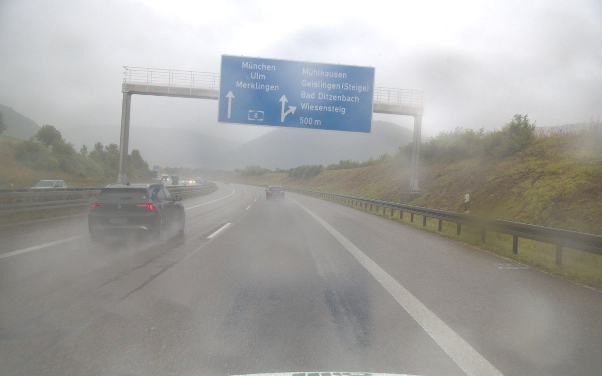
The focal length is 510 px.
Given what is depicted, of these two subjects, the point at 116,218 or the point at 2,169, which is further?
the point at 2,169

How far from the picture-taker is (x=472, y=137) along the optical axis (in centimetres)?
4155

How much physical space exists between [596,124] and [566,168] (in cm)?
737

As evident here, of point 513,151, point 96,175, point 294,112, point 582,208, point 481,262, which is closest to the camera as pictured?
point 481,262

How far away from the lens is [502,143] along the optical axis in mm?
33438

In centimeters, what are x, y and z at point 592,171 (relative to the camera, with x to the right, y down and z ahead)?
(1125, -52, 1989)

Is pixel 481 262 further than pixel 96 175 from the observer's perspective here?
No

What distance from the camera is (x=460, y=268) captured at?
9641mm

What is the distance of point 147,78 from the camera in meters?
34.4

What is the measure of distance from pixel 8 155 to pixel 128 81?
50.4 m

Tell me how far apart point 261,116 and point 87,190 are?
25.1 meters

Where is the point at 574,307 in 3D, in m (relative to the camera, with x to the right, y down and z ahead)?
(3.37, 1.47, 6.34)

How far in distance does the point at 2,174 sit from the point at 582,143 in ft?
213

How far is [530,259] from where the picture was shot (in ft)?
35.3

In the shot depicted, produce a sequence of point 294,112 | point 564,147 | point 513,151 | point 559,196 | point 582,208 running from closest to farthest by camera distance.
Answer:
point 582,208
point 559,196
point 564,147
point 513,151
point 294,112

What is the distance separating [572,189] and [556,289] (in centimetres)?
1367

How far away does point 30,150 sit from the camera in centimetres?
7863

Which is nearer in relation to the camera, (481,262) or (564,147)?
(481,262)

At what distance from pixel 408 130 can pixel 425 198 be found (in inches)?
199

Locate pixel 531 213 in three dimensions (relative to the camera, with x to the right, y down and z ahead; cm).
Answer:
(881, 106, 1979)

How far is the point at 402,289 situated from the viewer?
24.4 ft

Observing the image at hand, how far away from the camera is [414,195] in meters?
36.1

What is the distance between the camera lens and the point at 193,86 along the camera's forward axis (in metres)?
35.2
